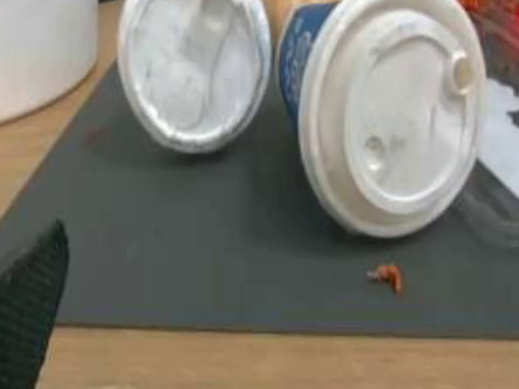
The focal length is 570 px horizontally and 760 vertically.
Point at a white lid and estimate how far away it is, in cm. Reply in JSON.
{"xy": [192, 47], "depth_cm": 31.0}
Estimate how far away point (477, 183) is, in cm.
28.4
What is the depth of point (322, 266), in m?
0.255
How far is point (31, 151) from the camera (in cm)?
36.6
